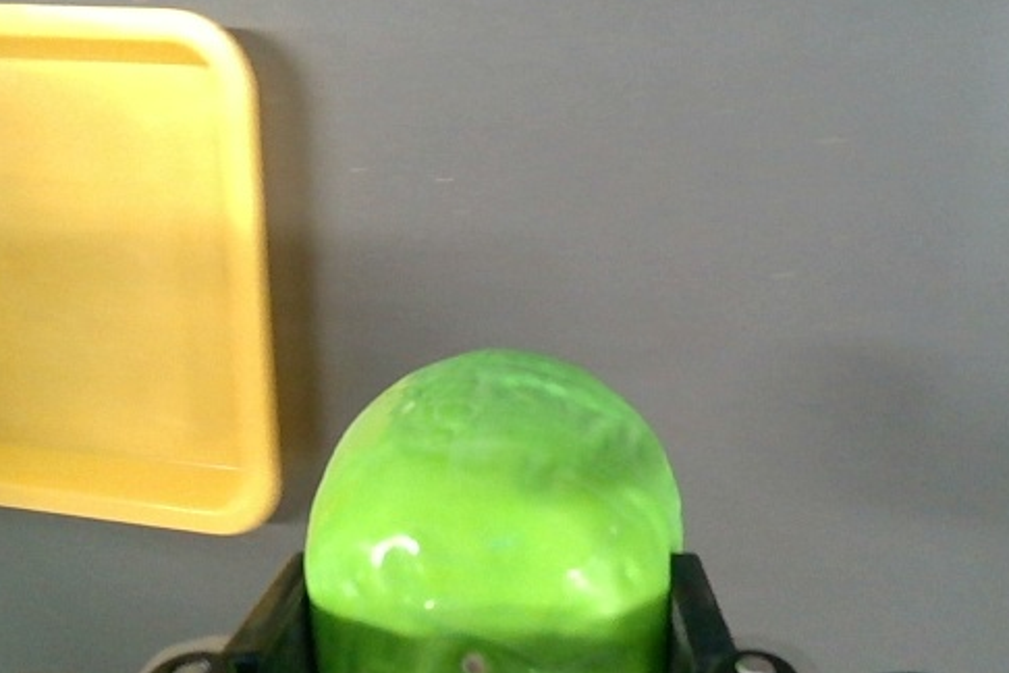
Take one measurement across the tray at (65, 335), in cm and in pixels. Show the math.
Actual span ≈ 26.1 cm
Edge pixels: (70, 9), (70, 514)
Apparent span = 514 - 9 = 505 px
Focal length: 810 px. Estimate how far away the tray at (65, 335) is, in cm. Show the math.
Distance from the camera = focal length × actual span / apparent span = 810 × 26.1 / 505 = 41.9 cm
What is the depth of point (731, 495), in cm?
40.2
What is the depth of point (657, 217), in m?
0.370
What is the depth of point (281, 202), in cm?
39.6
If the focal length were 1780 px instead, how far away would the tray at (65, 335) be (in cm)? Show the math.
Distance from the camera = focal length × actual span / apparent span = 1780 × 26.1 / 505 = 92.0 cm
